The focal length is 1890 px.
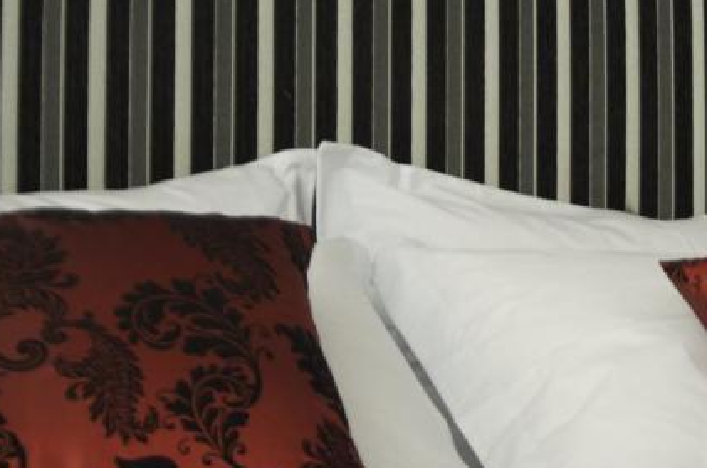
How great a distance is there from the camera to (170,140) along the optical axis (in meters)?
2.42

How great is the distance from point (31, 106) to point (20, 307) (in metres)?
0.79

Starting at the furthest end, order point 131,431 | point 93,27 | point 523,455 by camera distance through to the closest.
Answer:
point 93,27 → point 523,455 → point 131,431

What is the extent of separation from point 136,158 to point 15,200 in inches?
9.8

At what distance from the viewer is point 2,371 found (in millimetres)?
1566

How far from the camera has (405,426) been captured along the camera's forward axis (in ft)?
6.34

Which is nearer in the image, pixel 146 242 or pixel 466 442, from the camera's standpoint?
pixel 146 242

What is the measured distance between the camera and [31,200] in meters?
2.20

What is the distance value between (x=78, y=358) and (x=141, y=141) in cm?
84

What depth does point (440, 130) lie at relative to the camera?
8.32 feet

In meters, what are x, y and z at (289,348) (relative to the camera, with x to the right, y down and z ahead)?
(-0.06, 0.10, 1.70)

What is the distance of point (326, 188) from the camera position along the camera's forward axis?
2.38 meters

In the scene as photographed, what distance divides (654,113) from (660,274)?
0.50 m

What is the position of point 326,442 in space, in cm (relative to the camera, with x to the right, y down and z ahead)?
(-2, 18, 163)

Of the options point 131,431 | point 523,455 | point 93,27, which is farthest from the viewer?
point 93,27

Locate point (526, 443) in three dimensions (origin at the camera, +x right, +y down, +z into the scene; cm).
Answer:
(18, 22, 198)

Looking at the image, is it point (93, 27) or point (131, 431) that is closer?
point (131, 431)

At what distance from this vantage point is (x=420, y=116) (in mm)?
2526

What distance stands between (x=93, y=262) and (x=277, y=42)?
0.84 meters

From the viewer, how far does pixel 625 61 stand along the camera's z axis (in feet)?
8.61

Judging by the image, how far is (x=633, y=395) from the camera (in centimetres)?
196

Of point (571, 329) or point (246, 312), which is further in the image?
point (571, 329)

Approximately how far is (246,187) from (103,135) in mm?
198
